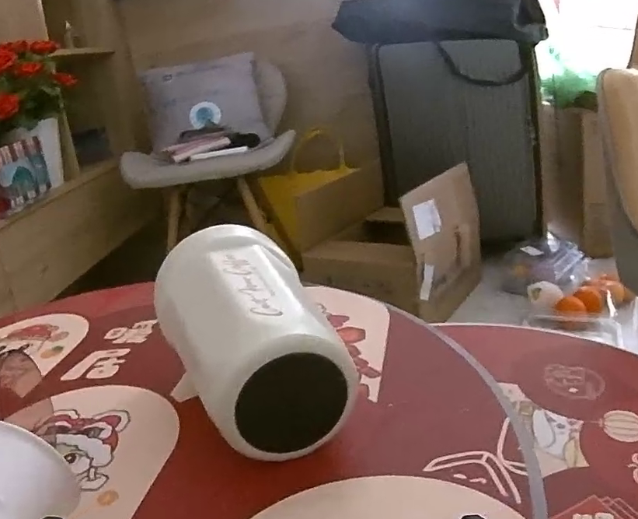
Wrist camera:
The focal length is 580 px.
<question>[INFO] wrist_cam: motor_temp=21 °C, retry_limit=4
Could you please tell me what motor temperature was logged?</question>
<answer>The logged motor temperature was 21 °C.</answer>
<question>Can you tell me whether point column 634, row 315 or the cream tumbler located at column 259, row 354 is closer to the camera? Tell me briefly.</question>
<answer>The cream tumbler located at column 259, row 354 is closer.</answer>
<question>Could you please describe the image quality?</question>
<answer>Slightly soft, with a bright window</answer>
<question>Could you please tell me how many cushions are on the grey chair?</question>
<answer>There is one cushion on the grey chair.</answer>
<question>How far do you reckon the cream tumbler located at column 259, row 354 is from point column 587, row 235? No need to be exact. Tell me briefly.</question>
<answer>1.7 m or so.</answer>
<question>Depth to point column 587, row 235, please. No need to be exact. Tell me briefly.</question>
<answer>The depth is 1.7 m.</answer>
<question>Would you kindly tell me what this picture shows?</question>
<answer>A white tumbler lies on its side on a red patterned table, with a chair, cardboard boxes, a dark suitcase-like object and some fruit in the background.</answer>
